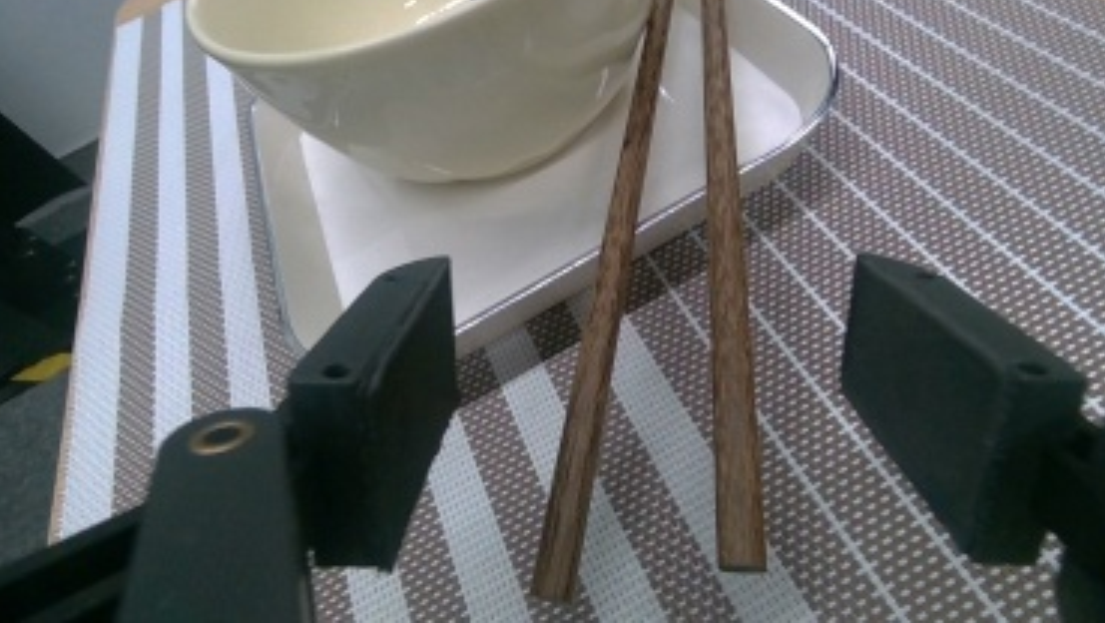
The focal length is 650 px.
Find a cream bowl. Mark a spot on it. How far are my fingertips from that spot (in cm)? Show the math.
Where the fingertips would meet: at (640, 307), depth: about 11.4 cm
Cream bowl: at (450, 85), depth: about 13.6 cm
Forward = object depth - fingertip depth = 13.6 - 11.4 = 2.2 cm
Right of the fingertips: about -3.8 cm
Down from the fingertips: about -4.5 cm
Straight-line distance = sqrt(forward^2 + right^2 + down^2) = sqrt(2.2^2 + (-3.8)^2 + (-4.5)^2) = 6.3 cm
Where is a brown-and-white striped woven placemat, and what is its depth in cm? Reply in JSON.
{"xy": [1010, 163], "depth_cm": 15.0}
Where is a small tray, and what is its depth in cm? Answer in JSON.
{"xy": [357, 223], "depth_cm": 19.5}
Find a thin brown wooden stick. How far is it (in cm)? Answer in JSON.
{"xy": [633, 151], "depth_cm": 14.9}
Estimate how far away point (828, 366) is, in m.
0.134
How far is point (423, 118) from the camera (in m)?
0.145
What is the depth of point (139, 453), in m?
0.170
